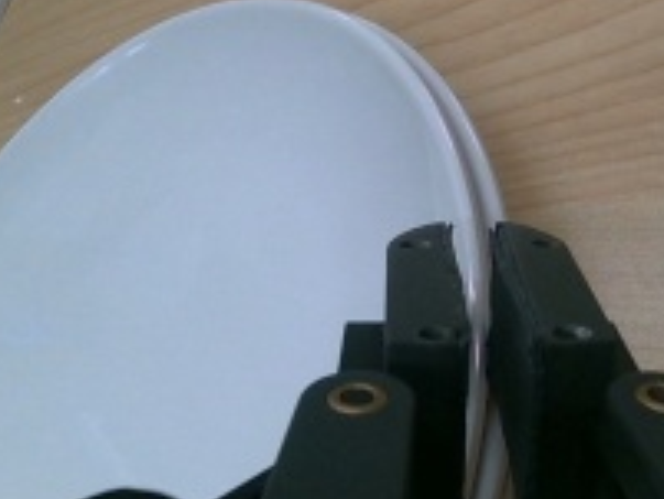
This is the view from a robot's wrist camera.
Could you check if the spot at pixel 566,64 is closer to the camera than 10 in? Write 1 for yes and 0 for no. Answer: 1
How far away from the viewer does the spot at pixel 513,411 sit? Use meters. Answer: 0.079 m
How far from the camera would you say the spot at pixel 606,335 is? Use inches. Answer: 2.8 in
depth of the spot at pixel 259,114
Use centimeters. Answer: 18.4 cm
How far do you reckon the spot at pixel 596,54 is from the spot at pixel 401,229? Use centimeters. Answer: 6.3 cm
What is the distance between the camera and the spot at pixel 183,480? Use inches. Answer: 6.6 in
